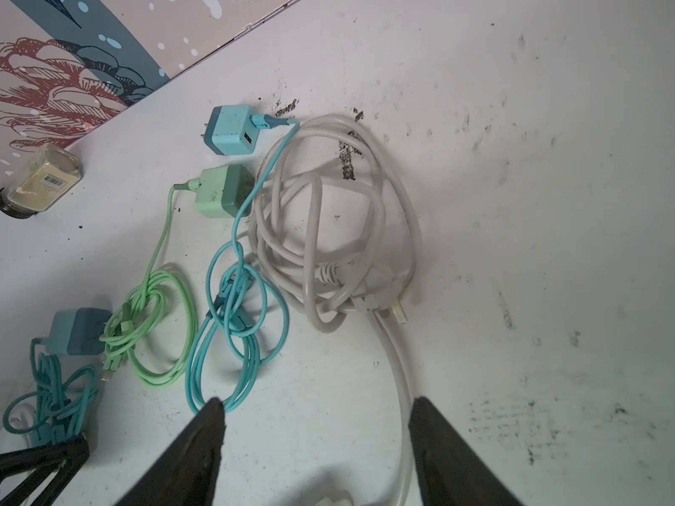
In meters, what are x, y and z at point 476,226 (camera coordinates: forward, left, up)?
(0.197, -0.092, 0.017)

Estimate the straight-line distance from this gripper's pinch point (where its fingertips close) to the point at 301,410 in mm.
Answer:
117

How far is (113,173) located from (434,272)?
404 millimetres

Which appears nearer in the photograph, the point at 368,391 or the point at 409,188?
the point at 368,391

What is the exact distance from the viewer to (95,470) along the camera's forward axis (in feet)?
0.768

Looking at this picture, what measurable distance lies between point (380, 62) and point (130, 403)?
36.8 centimetres

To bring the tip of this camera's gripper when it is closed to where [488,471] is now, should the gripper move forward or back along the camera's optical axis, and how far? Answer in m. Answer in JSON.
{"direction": "back", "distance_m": 0.027}

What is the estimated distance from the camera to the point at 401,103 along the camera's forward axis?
0.243m

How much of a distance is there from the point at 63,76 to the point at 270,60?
0.320 m

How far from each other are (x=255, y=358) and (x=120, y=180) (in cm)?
30.2

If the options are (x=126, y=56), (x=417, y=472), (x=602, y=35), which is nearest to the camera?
(x=417, y=472)

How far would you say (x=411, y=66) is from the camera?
0.821ft

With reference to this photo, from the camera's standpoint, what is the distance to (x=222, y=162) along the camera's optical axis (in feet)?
0.957

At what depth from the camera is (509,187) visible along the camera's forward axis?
0.197 m

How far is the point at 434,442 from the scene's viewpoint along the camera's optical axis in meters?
0.079

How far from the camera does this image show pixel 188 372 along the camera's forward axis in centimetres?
20.3

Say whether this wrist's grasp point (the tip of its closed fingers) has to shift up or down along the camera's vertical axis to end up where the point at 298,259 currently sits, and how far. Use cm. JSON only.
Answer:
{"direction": "up", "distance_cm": 4.4}

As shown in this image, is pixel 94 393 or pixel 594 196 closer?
pixel 594 196

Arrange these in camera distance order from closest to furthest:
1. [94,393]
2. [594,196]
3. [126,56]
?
[594,196]
[94,393]
[126,56]

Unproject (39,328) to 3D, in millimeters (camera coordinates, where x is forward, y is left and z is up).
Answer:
(312, 353, -83)

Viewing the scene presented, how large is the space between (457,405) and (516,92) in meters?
0.206

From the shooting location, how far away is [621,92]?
19.3 centimetres

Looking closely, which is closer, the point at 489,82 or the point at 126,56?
the point at 489,82

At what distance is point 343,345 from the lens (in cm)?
20.1

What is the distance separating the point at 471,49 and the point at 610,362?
22.5cm

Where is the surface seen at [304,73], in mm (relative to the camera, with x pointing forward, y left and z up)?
(290, 35, 174)

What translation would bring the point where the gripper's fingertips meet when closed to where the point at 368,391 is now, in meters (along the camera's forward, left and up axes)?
(0.093, -0.027, -0.036)
